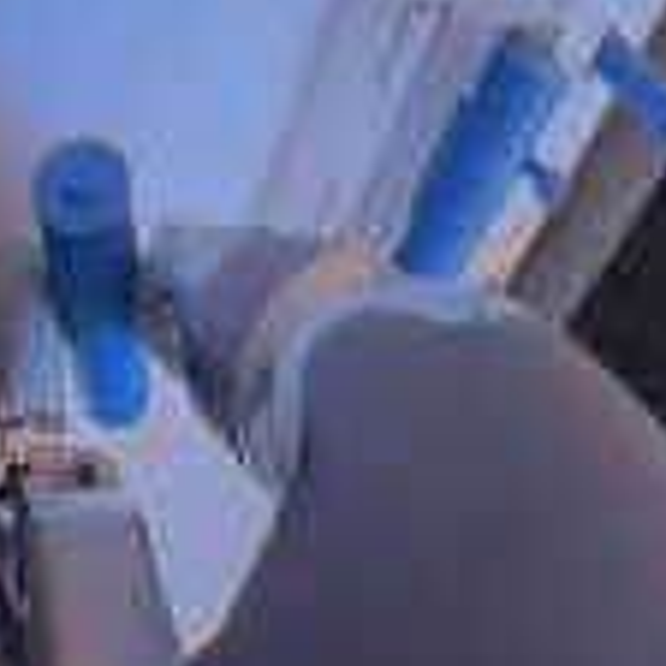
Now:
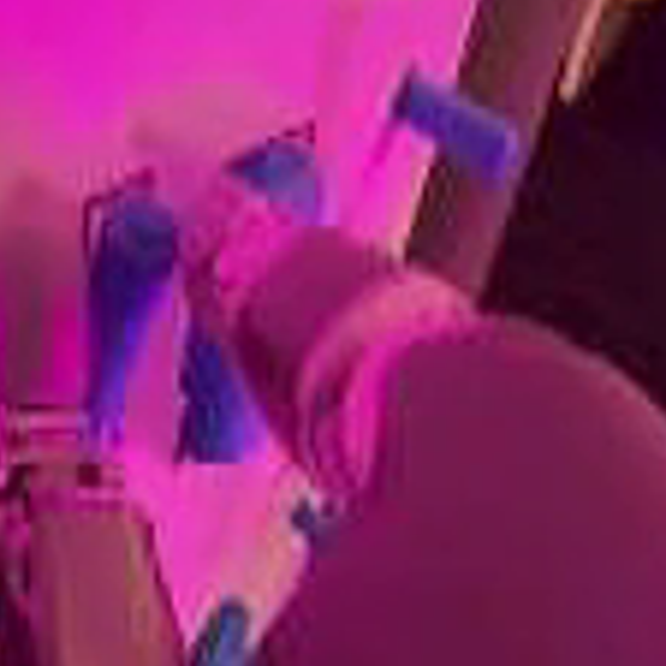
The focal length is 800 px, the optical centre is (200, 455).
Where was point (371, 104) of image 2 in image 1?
[574, 36]
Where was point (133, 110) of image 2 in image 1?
out of view
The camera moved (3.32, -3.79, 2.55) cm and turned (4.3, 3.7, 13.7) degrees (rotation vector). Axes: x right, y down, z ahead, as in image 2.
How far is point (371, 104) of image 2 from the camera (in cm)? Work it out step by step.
In image 1: (574, 36)
Lens distortion: too large to triangulate
Depth by eye ≈ 25.6 cm
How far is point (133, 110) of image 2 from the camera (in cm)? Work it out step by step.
In image 1: out of view, so can't triangulate
Depth by eye ≈ 15.0 cm
